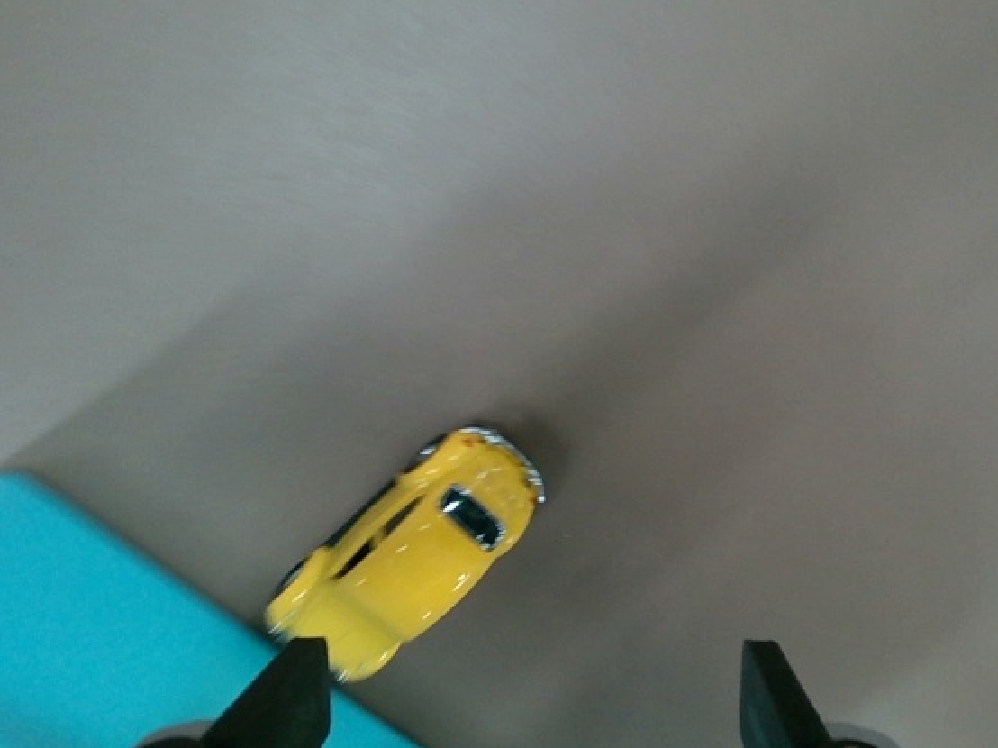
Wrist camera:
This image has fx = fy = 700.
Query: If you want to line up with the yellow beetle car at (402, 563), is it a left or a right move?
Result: The lateral correction needed for the yellow beetle car at (402, 563) is to the left.
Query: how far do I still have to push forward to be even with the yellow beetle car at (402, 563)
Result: The approach-axis offset between the TCP and the yellow beetle car at (402, 563) is 72 millimeters.
